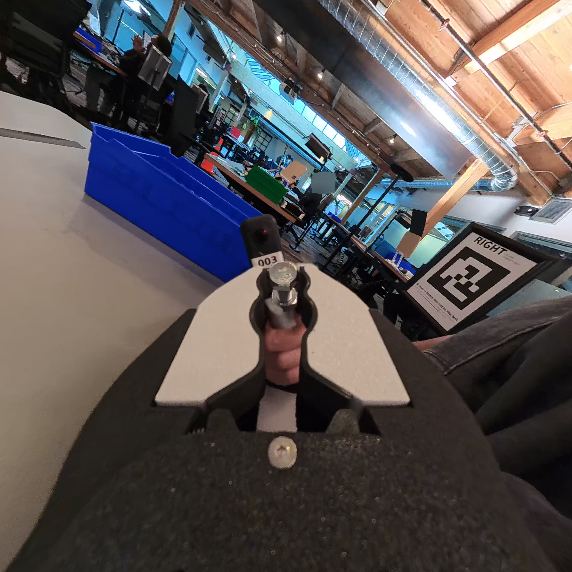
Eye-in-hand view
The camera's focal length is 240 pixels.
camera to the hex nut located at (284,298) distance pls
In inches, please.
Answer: Somewhere near 5 inches.
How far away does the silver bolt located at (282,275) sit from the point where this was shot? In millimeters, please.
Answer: I'd estimate 132 millimeters.
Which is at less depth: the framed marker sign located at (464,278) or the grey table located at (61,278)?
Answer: The grey table is nearer the lens.
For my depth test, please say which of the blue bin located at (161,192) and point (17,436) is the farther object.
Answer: Looks like the blue bin located at (161,192).
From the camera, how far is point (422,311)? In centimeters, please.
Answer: 76 centimeters from the camera.
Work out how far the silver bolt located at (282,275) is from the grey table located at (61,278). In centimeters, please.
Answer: Approximately 24 centimeters.
